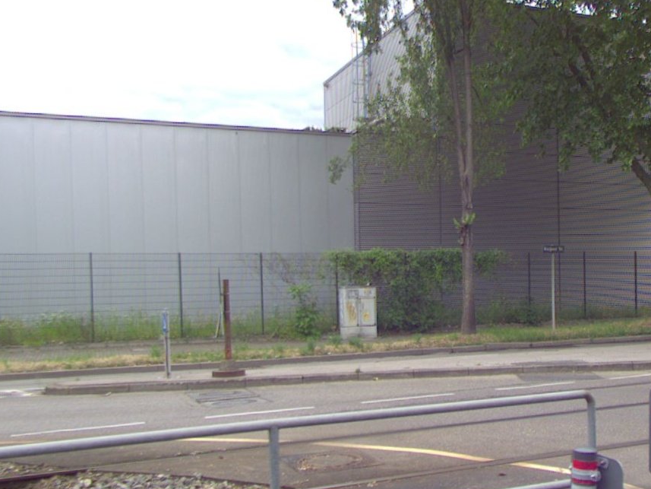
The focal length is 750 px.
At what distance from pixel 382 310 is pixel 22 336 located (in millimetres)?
10920

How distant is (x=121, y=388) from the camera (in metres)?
13.4

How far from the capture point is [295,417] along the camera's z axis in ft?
29.8

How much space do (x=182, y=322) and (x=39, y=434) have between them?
14.6m

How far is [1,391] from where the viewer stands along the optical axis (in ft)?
45.0

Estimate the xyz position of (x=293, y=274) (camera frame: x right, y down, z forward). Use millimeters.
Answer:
(-1130, 1075, 27767)

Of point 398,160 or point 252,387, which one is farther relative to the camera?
point 398,160

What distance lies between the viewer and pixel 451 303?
29036mm

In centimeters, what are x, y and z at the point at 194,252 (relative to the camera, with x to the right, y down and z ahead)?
(-450, 29, 2675)

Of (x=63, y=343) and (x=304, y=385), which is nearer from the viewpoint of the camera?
(x=304, y=385)

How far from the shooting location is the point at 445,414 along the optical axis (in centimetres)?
892

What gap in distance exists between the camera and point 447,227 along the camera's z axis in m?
29.3

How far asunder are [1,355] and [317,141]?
13765 millimetres

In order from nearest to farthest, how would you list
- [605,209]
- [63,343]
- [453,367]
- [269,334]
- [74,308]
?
[453,367] → [63,343] → [269,334] → [74,308] → [605,209]

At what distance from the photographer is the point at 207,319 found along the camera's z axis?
26684mm

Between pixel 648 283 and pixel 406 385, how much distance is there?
79.6 ft

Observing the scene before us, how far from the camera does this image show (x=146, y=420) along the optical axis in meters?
9.40

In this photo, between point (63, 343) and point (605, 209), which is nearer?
point (63, 343)

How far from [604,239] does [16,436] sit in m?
27.8

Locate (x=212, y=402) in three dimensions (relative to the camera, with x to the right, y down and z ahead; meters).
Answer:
(-1.67, 2.27, 11.34)

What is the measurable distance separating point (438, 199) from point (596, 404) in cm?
2050

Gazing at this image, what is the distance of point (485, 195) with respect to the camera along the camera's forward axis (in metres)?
29.9

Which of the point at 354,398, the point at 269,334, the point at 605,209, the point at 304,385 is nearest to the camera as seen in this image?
the point at 354,398
